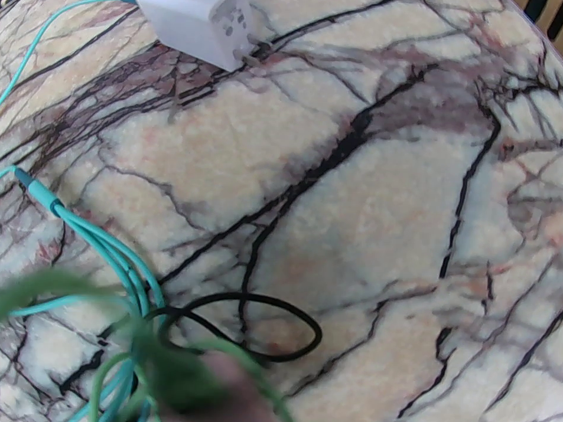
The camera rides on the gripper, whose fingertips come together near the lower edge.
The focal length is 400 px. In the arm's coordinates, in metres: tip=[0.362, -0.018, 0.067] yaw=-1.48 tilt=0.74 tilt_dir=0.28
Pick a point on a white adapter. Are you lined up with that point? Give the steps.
White adapter: pixel (201, 18)
Where the gripper would land if it went straight down: (286, 380)
Offset right in the picture ~ -0.029 m
Offset up in the picture ~ 0.154 m
Picture right, in the arm's axes = (cos(yaw), sin(yaw)) = (cos(-1.48), sin(-1.48)) = (0.091, -0.996)
Picture up, in the arm's axes = (-sin(yaw), cos(yaw)) = (0.996, 0.091)
Move = offset right * picture right + offset up * picture up = -0.029 * (0.091, -0.996) + 0.154 * (0.996, 0.091) = (0.151, 0.043) m
New position = tip + move = (0.362, -0.018) + (0.151, 0.043) = (0.513, 0.025) m
Distance to move = sqrt(0.151**2 + 0.043**2) = 0.157 m
Lined up (within 0.02 m)? 0.157 >= 0.02, so no
